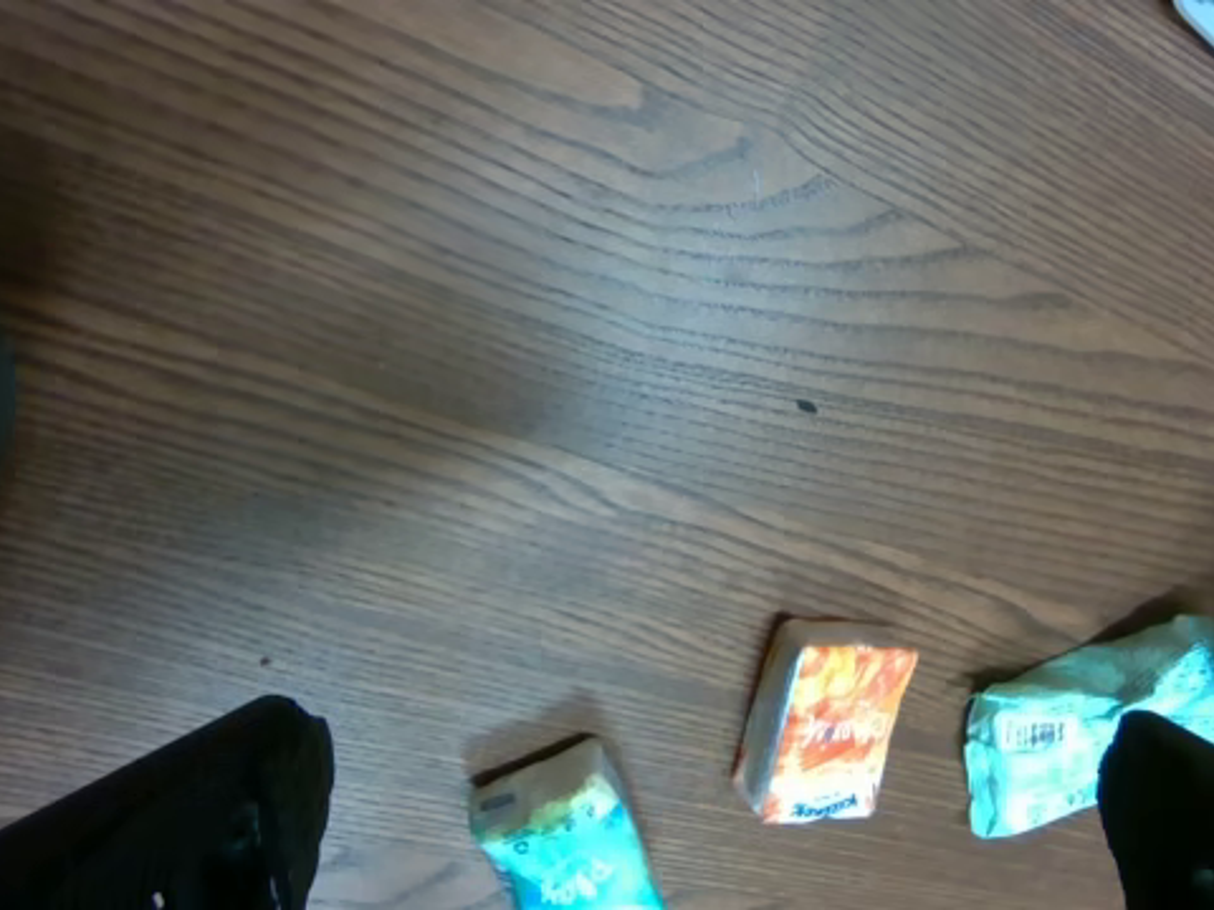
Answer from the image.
Quick check: width of the orange packet @ <835, 678>?
a. 77 mm b. 54 mm

b. 54 mm

Checking: how far is the orange packet @ <835, 678> from my camera right now?
a. 164 mm b. 304 mm

b. 304 mm

What is the length of the orange packet @ <835, 678> at its widest or tallest, whichever is longer?
a. 39 mm b. 78 mm

b. 78 mm

